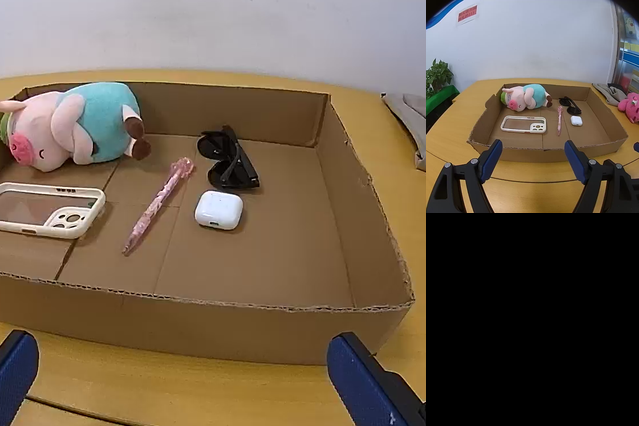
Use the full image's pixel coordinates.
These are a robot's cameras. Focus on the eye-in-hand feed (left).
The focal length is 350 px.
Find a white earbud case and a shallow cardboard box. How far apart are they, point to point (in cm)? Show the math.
White earbud case: pixel (217, 210), depth ≈ 33.0 cm
Shallow cardboard box: pixel (365, 203), depth ≈ 27.0 cm
Gap in the image plane ≈ 12.3 cm
Depth gap = 33.0 - 27.0 = 6.0 cm
Straight-line distance = sqrt(gap in the image plane^2 + depth gap^2) = sqrt(12.3^2 + 6.0^2) = 13.7 cm
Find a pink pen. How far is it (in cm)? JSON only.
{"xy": [160, 203], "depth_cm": 36.0}
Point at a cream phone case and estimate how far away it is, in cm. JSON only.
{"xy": [40, 212], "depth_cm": 35.8}
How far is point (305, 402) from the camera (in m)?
0.209
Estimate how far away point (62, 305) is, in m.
0.205
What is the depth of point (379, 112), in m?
0.627
